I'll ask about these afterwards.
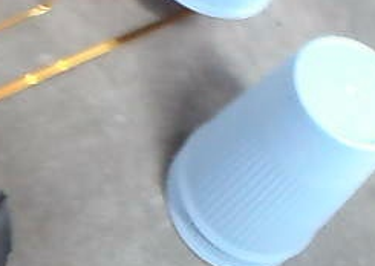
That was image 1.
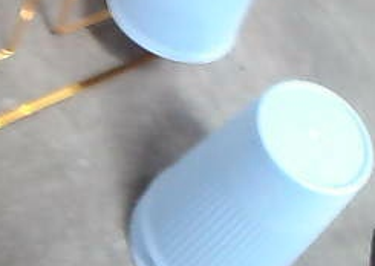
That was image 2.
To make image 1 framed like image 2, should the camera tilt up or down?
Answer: up
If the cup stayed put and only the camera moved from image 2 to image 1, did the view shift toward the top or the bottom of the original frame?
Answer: the bottom
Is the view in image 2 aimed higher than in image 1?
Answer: yes
